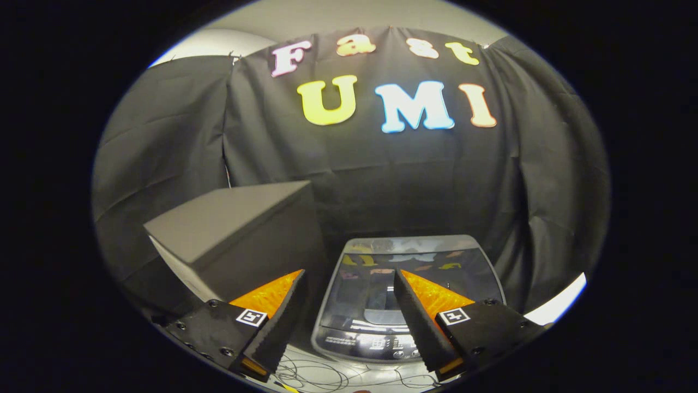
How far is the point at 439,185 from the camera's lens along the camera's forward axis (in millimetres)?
791

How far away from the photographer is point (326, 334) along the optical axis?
0.23 metres

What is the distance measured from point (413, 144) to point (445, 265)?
2.064 ft

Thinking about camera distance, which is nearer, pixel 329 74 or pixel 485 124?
pixel 485 124

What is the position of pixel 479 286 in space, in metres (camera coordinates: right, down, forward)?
(0.262, 0.197, 0.265)

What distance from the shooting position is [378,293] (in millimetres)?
324

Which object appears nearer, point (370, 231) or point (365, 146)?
point (365, 146)

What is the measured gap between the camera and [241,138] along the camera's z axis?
769 millimetres

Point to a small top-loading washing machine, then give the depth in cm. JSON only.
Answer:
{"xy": [406, 248], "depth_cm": 42.4}

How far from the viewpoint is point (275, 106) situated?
75.6 cm

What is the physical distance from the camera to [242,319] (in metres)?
0.06

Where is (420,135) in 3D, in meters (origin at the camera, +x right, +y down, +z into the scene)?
(0.307, -0.364, 0.726)

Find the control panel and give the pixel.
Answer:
[376, 343]

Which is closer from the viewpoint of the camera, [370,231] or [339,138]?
[339,138]

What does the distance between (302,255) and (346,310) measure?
155mm

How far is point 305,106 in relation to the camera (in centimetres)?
77.6

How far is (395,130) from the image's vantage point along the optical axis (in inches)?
29.66

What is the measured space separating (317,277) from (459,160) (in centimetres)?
81.0

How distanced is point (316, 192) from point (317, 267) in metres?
0.58
